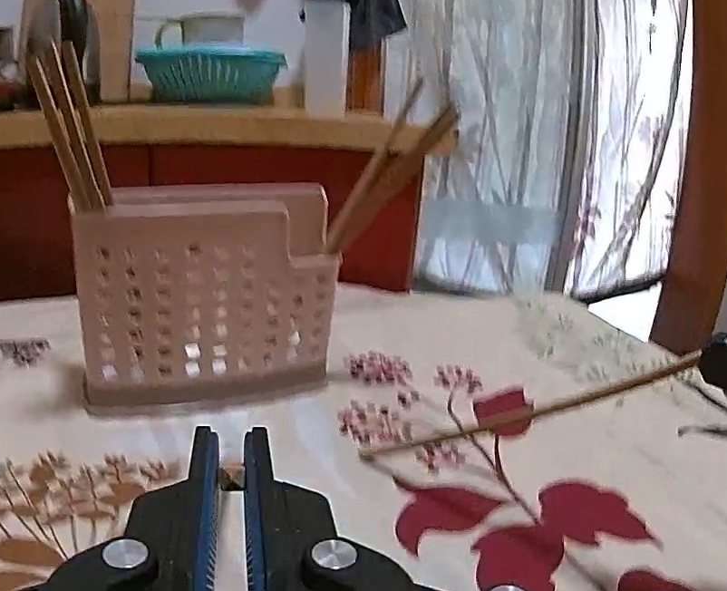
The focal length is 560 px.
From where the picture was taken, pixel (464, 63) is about 148.7 cm away.
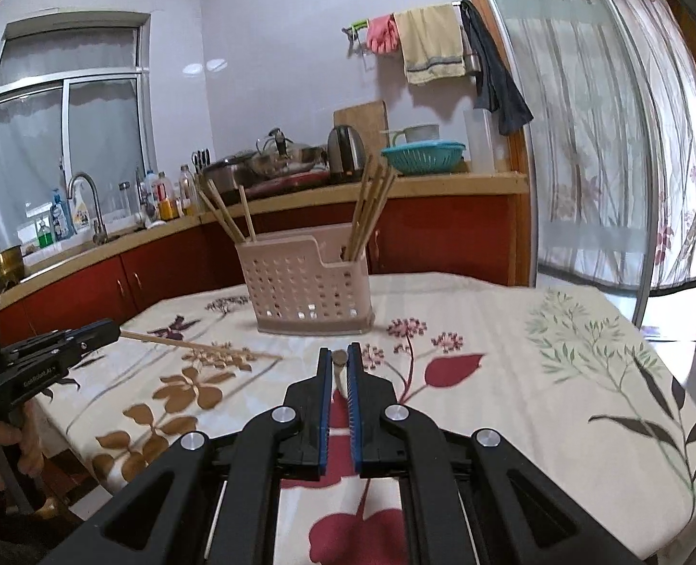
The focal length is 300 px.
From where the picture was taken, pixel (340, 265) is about 37.1 cm away.
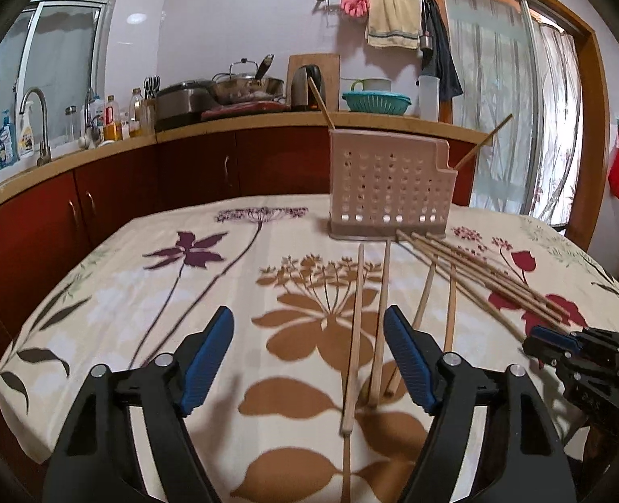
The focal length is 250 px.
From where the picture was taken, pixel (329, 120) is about 30.3 cm away.
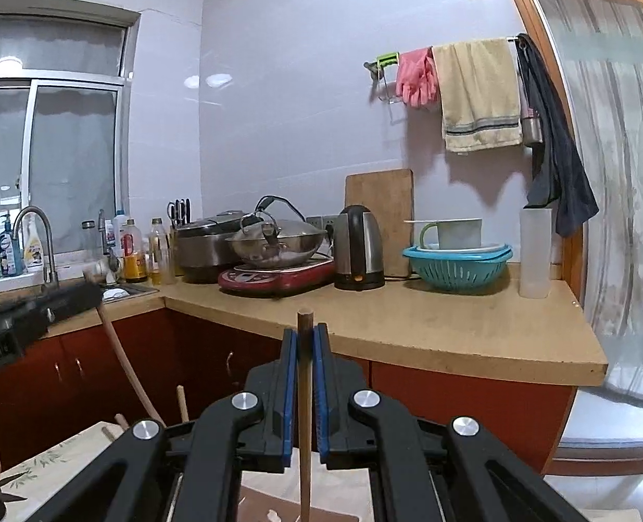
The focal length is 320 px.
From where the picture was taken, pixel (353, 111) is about 108.1 cm away.
